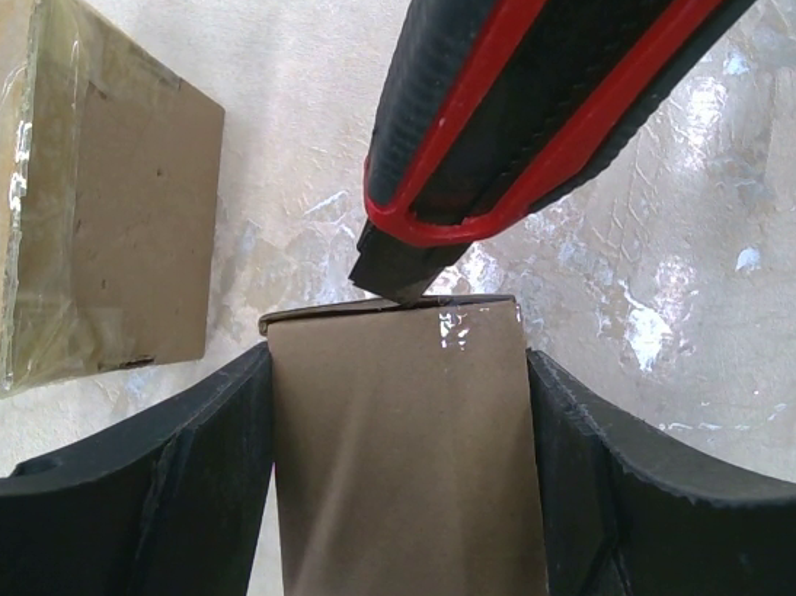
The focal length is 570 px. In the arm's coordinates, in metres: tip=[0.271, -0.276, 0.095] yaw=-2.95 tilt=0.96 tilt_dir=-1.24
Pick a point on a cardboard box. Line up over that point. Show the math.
Cardboard box: pixel (92, 146)
Where the gripper would land: (404, 364)
Offset right in the image ≈ -0.097 m
Offset up in the image ≈ 0.065 m
Image right, in the arm's axes = (cos(yaw), sin(yaw)) = (cos(-2.95), sin(-2.95)) = (-0.982, -0.190)
Image up, in the arm's axes = (-sin(yaw), cos(yaw)) = (0.190, -0.982)
Move = offset right × image right + offset up × image up = -0.097 × (-0.982, -0.190) + 0.065 × (0.190, -0.982) = (0.108, -0.045) m
Target = tip + move = (0.271, -0.276) + (0.108, -0.045) = (0.379, -0.321) m
Length of the move = √(0.108² + (-0.045)²) = 0.117 m
Already lined up (within 0.02 m)? 0.117 ≥ 0.02, so no
